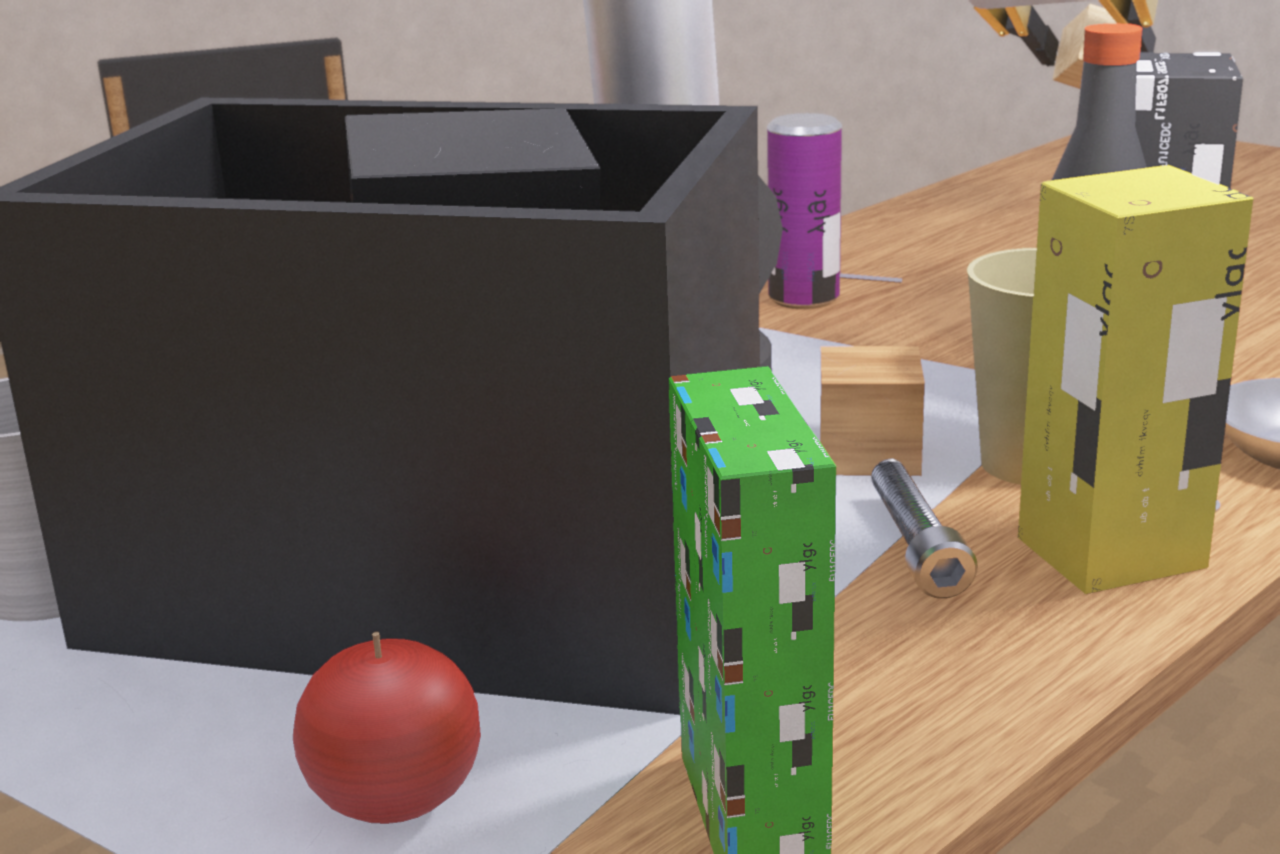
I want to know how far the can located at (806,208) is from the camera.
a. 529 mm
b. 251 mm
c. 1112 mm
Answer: c
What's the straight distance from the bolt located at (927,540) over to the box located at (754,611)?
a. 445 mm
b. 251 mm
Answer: b
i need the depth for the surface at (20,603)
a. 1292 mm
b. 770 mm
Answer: b
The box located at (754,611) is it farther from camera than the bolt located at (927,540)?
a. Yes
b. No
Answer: b
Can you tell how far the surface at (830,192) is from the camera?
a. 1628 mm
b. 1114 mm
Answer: b
